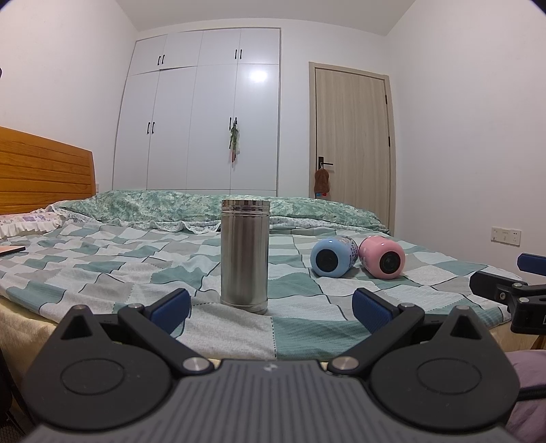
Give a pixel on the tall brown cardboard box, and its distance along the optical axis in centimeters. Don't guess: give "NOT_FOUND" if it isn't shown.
NOT_FOUND
Which of the spot at pixel column 354, row 138 and the spot at pixel column 243, row 262 is at the greater distance from the camera?
In this photo, of the spot at pixel column 354, row 138 and the spot at pixel column 243, row 262, the more distant one is the spot at pixel column 354, row 138.
Estimate the camera's range to the bed at column 102, row 266. Don't guess: give "NOT_FOUND" if it isn't shown.
The bed at column 102, row 266 is at a depth of 43.7 cm.
Which object has the greater depth, the spot at pixel column 374, row 273 or the spot at pixel column 300, row 72?
From the camera's viewpoint, the farther of the spot at pixel column 374, row 273 and the spot at pixel column 300, row 72 is the spot at pixel column 300, row 72.
At what distance from the camera does the white wardrobe at column 201, row 112 appear? Don't guess: give "NOT_FOUND" if it isn't shown.
The z-distance from the camera to the white wardrobe at column 201, row 112 is 227.4 cm.
Point to a blue cup, then give the depth in centimeters. Don't guess: give "NOT_FOUND" if it isn't shown.
column 333, row 256, 48.0 cm
